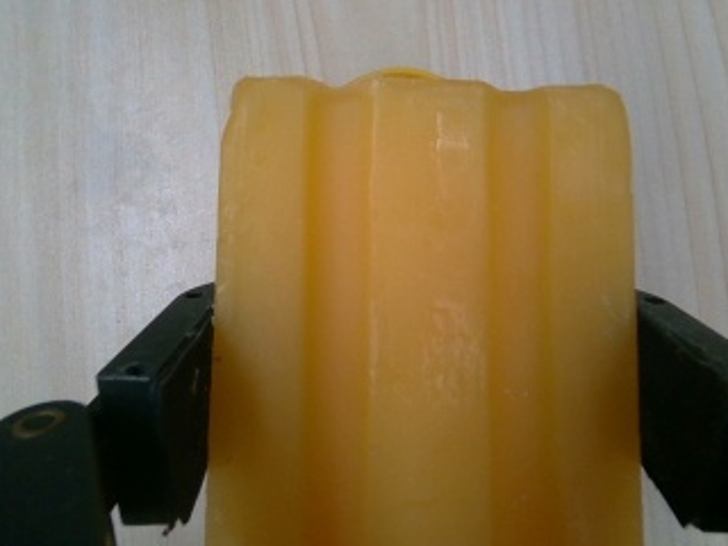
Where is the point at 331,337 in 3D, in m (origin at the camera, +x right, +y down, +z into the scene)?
(-0.005, 0.010, 0.075)

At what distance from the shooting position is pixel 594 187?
0.252 ft

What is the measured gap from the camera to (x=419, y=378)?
0.239ft

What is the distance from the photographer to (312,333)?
7.6 cm

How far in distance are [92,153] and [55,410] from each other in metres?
0.132

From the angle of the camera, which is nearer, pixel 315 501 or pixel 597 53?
pixel 315 501

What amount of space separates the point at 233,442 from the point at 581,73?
16.8 cm

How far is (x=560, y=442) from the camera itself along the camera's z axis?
0.074 meters

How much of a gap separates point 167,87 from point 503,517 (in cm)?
16.8

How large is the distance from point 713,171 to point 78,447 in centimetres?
20.1

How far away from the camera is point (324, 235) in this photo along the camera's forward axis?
7.7cm

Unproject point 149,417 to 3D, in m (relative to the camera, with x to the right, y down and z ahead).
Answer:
(-0.028, 0.019, 0.065)

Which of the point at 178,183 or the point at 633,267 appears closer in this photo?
the point at 633,267

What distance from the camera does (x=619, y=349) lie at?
3.01 inches

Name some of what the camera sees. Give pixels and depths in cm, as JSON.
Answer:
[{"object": "yellow plastic toy", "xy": [426, 308], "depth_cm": 7.3}]

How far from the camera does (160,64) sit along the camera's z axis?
17.3 centimetres

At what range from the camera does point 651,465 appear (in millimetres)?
79
